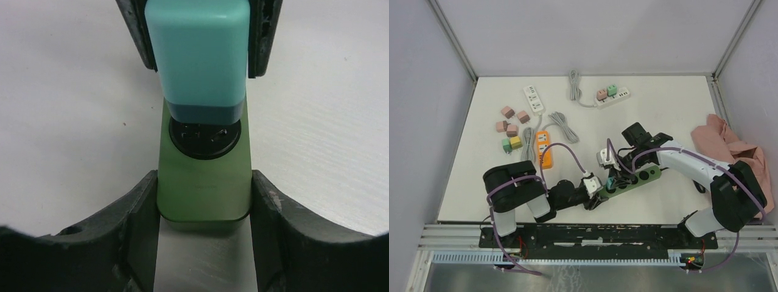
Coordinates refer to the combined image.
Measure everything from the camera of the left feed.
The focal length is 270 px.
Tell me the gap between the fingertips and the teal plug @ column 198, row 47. Close to 9.1 centimeters.
